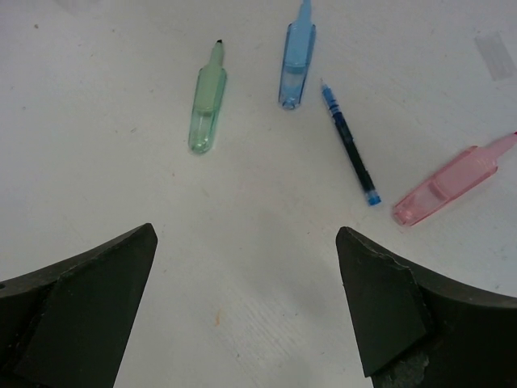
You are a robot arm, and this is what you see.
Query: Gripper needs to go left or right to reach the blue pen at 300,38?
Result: right
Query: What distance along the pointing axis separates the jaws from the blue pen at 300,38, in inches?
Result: 8.5 in
